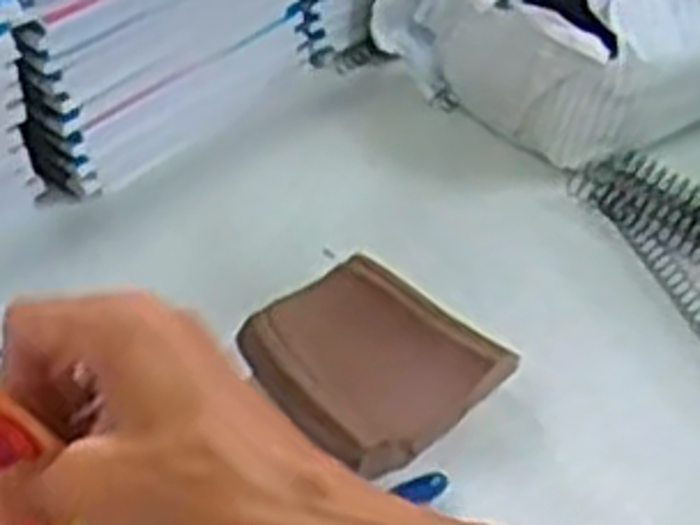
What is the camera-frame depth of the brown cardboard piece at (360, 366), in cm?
58.1
